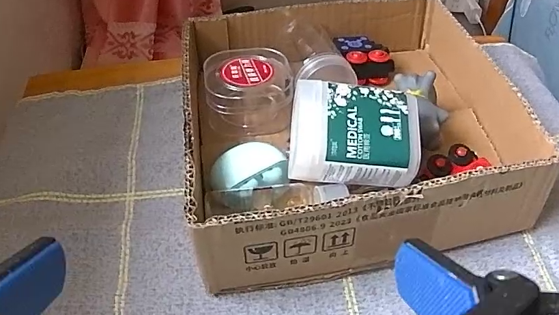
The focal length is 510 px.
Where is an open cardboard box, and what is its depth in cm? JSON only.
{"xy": [366, 230], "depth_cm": 29.7}
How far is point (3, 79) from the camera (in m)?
0.59
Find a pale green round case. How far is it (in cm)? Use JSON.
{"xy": [246, 173], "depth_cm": 35.6}
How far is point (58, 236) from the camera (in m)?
0.37
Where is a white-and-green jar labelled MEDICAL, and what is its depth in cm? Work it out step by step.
Pixel: (356, 134)
Edge pixels: (290, 129), (421, 140)
Apparent size = sqrt((421 - 290)**2 + (140 - 129)**2) = 131 px
Actual size ~ 8.6 cm
Distance = focal length * actual size / apparent size = 510 * 8.6 / 131 = 33.5 cm
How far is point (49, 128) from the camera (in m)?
0.47
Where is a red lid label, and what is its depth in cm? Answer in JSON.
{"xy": [246, 80], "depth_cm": 41.5}
